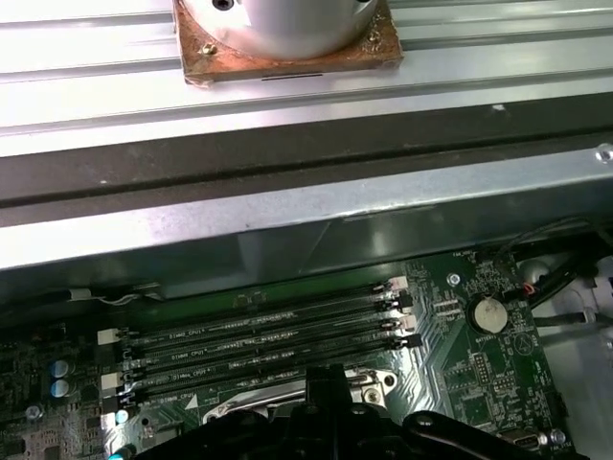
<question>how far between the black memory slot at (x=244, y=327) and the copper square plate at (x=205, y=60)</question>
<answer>0.179 m</answer>
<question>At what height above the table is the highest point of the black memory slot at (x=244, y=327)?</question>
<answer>0.020 m</answer>
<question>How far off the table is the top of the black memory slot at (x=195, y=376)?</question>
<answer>0.019 m</answer>
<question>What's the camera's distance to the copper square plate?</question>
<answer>0.256 m</answer>
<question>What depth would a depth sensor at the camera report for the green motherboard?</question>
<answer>0.188 m</answer>
